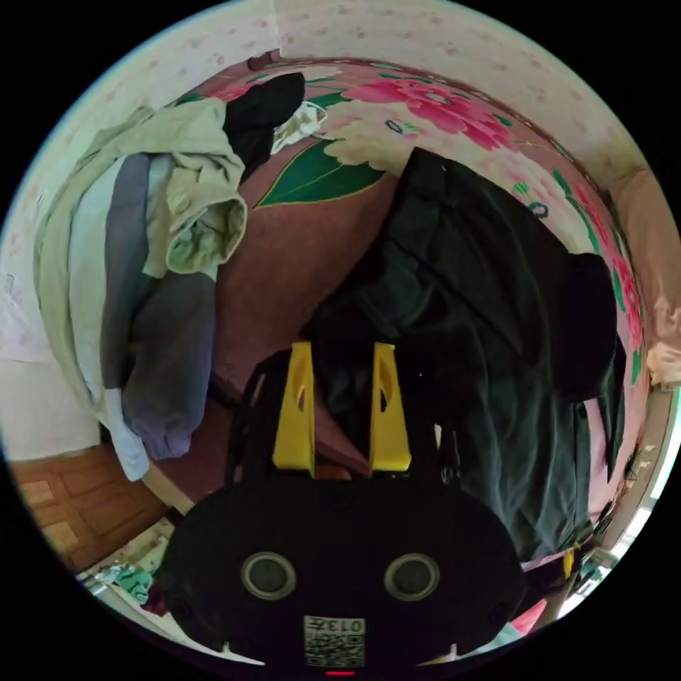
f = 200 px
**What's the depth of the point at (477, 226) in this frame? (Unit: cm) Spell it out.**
Twenty centimetres.

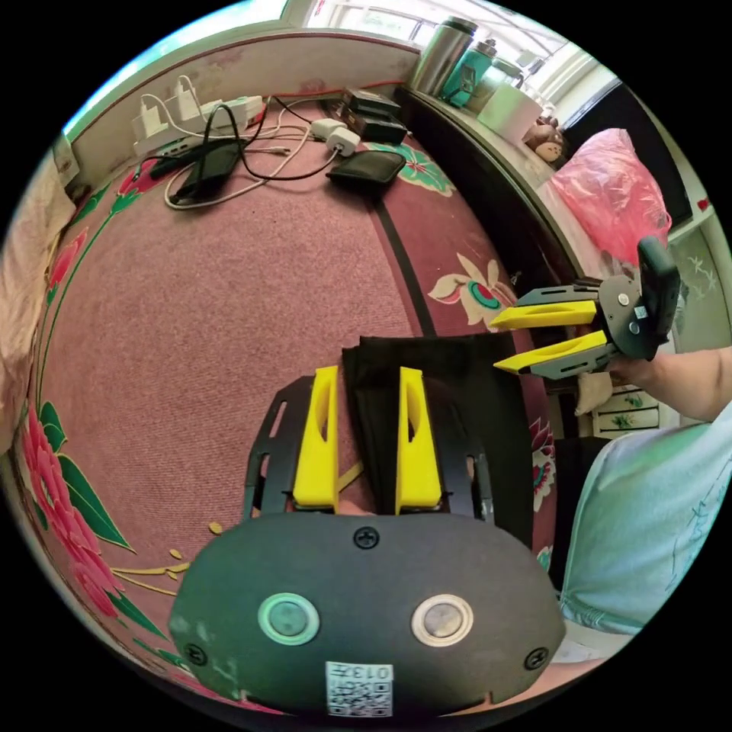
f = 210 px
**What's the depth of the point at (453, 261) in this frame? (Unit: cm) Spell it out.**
Twenty-six centimetres.

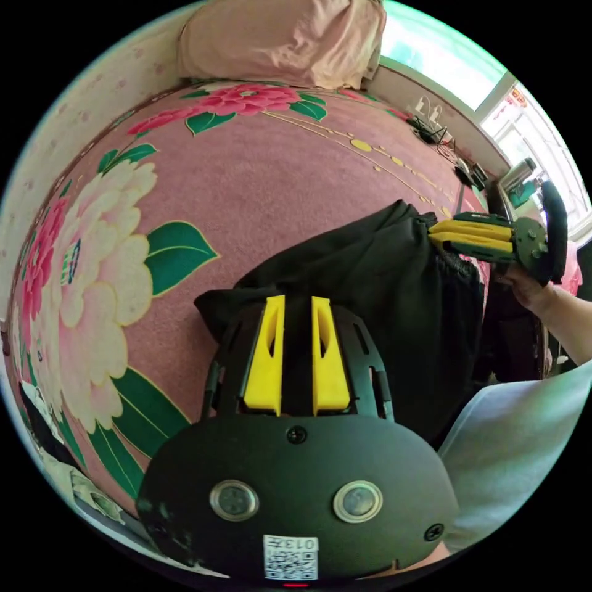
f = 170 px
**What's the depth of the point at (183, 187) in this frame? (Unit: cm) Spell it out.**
Twenty-three centimetres.

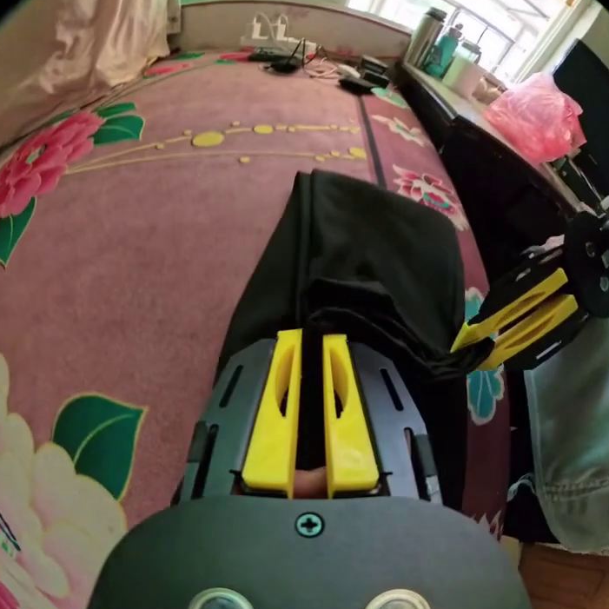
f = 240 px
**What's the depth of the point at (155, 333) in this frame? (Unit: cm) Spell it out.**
Twenty-three centimetres.

